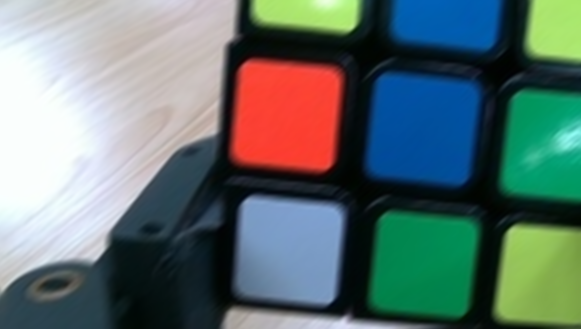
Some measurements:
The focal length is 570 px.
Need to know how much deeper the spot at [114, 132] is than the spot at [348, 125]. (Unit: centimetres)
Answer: 16.6 cm
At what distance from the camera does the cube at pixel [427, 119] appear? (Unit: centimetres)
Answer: 8.3 cm
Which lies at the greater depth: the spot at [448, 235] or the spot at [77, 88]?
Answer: The spot at [77, 88]
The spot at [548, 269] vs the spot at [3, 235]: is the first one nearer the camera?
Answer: Yep
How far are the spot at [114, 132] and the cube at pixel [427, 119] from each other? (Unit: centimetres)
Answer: 19.3 cm
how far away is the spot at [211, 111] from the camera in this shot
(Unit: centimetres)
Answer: 25.7 cm
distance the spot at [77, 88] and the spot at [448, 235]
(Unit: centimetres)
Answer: 23.4 cm
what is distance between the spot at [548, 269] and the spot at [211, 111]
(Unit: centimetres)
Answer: 19.4 cm
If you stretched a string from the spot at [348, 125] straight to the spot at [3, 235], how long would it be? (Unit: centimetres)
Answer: 17.4 cm
